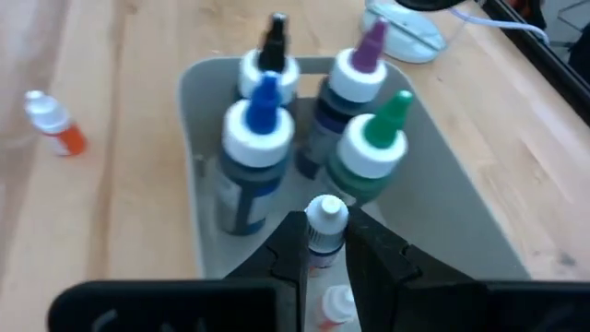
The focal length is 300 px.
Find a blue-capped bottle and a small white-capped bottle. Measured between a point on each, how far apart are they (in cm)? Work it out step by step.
Blue-capped bottle: pixel (259, 124), depth: about 11.6 cm
Small white-capped bottle: pixel (50, 118), depth: about 17.6 cm
Offset across the image: about 13.3 cm
Depth offset = 17.6 - 11.6 = 6.0 cm
Distance = sqrt(offset across the image^2 + depth offset^2) = sqrt(13.3^2 + 6.0^2) = 14.6 cm
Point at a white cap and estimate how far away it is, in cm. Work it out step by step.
Position in the image: (371, 161)
Opposite edges: (344, 132), (397, 164)
Apparent span = sqrt((397 - 344)^2 + (164 - 132)^2) = 62 px
Physical span: about 2.7 cm
Depth = focal length * physical span / apparent span = 300 * 2.7 / 62 = 13.1 cm
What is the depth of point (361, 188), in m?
0.143
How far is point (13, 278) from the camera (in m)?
0.160
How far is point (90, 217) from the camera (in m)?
0.184
